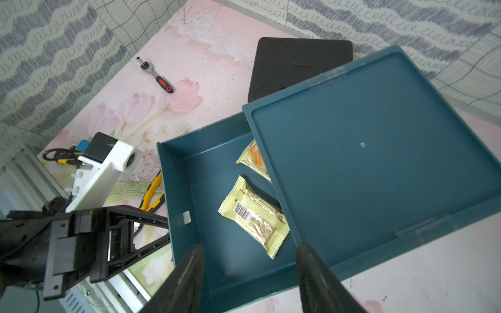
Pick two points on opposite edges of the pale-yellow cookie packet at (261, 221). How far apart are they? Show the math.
True size ≈ 9.3 cm
Endpoints: (229, 193), (283, 240)
Size in pixels = √((283 − 229)² + (240 − 193)²) = 72 px
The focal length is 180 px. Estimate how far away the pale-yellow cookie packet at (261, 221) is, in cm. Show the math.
Distance from the camera = focal length × true size / size in pixels = 180 × 9.3 / 72 = 23.3 cm
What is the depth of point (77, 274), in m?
0.17
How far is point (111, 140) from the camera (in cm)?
20.4
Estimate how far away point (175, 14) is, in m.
0.61
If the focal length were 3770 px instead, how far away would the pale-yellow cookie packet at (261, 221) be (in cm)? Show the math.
Distance from the camera = focal length × true size / size in pixels = 3770 × 9.3 / 72 = 487.0 cm
